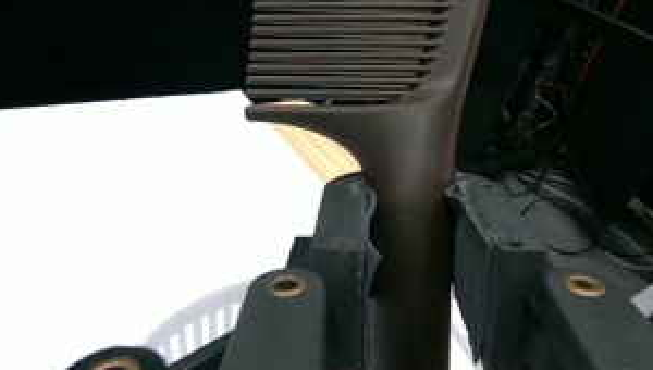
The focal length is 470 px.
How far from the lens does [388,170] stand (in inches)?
3.38

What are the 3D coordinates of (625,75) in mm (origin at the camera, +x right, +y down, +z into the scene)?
(1031, -379, 1534)

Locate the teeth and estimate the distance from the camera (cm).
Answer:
[366, 11], 8.7 cm

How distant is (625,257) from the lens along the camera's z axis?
5.044 feet

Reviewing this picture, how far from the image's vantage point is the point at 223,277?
322 millimetres

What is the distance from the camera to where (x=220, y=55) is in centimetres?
69.6

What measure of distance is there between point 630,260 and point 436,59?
178.9cm

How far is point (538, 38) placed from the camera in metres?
1.595

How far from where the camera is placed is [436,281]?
0.088 m

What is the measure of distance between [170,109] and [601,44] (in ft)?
5.605

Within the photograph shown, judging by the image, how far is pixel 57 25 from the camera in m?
0.574

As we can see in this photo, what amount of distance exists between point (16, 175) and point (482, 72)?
60.42 inches

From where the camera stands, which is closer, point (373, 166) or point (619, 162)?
point (373, 166)

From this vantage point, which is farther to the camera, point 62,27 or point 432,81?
point 62,27

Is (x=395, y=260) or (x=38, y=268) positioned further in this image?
(x=38, y=268)

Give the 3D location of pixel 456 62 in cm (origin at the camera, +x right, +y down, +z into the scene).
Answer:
(2.3, -2.2, 8.3)

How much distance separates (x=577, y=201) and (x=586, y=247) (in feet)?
0.816

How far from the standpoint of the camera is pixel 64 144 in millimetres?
404
